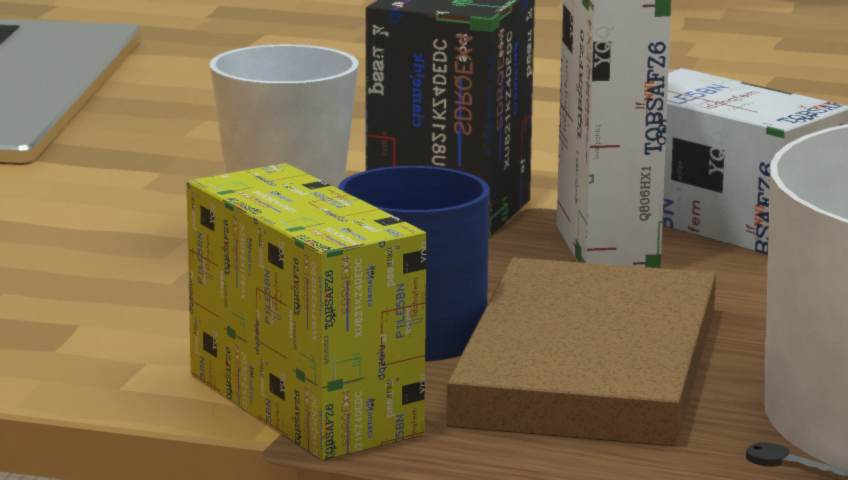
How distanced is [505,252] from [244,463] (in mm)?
295

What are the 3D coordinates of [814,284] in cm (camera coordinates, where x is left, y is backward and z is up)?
(-17.1, -114.4, -1.9)

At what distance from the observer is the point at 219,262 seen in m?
1.209

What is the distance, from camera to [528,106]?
4.887 feet

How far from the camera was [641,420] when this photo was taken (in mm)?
1176

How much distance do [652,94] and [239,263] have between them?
0.278 m

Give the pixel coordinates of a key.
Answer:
(784, 457)

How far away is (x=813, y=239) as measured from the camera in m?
1.139

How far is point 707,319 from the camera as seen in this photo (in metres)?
1.301

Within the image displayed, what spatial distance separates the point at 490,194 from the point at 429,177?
13.1 cm

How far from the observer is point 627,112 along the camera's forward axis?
1363mm

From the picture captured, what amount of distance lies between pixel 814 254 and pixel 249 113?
0.358 m

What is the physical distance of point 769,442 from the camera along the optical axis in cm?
117.4

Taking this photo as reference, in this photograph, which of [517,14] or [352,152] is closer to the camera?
[517,14]

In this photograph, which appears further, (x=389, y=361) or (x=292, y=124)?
(x=292, y=124)

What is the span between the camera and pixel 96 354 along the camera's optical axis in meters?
1.280

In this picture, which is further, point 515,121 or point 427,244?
point 515,121

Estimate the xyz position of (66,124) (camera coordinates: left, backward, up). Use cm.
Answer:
(22.7, -165.6, 7.3)
